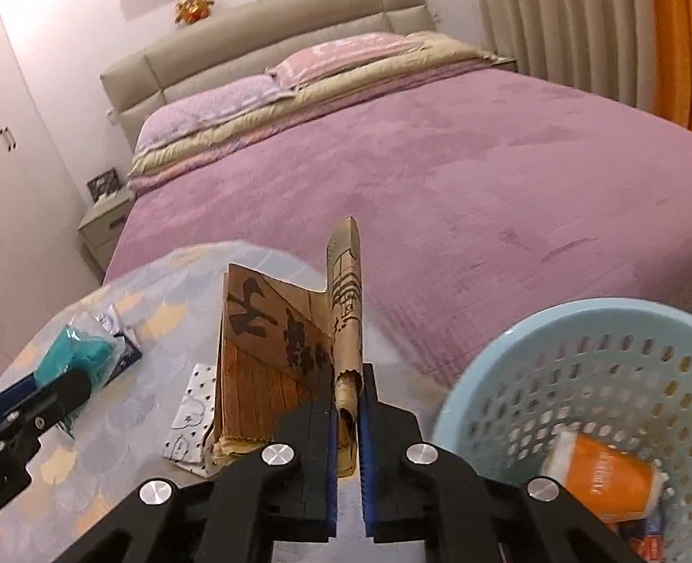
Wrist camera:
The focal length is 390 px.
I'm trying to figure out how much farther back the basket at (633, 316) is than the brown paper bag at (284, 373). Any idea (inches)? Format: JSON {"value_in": 4.1}
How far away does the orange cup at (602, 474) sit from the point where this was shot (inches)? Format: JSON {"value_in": 9.9}
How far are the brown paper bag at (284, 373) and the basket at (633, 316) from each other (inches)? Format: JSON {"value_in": 10.5}
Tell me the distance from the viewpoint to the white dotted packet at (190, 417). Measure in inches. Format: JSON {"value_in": 10.6}
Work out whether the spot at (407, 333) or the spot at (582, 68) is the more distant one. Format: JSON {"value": "spot at (582, 68)"}
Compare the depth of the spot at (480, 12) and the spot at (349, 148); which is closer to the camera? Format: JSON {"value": "spot at (349, 148)"}
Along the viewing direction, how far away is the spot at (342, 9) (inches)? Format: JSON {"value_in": 70.7}
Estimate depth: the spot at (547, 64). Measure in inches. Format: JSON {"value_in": 69.4}
